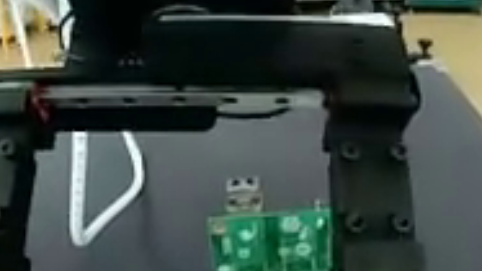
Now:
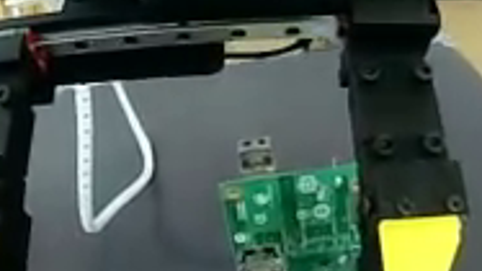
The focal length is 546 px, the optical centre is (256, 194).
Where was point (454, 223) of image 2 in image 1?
out of view
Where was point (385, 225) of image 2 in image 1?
out of view
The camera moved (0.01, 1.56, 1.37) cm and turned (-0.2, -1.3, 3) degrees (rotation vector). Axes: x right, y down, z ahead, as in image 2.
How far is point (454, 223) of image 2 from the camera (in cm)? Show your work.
Match in image 1: out of view, so can't triangulate
Depth by eye ≈ 11.2 cm
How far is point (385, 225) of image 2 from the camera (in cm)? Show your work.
Match in image 1: out of view, so can't triangulate
Depth by eye ≈ 11.3 cm
